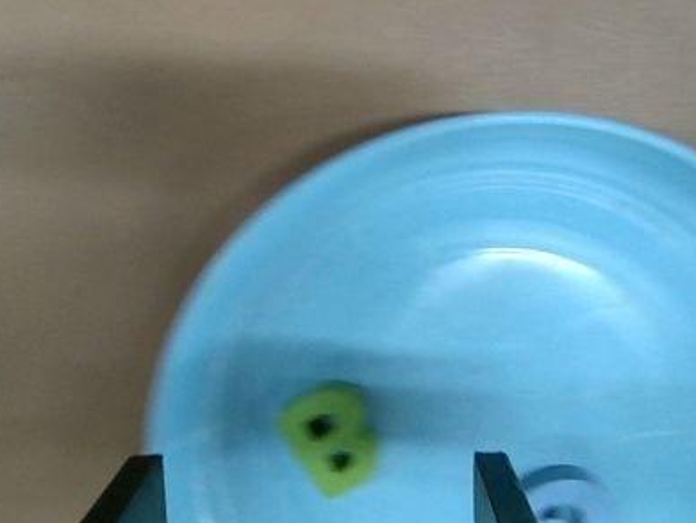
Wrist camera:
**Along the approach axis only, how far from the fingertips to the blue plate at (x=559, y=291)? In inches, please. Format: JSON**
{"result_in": 1.5}

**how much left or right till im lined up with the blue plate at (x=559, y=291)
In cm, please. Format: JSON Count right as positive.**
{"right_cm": 6.8}

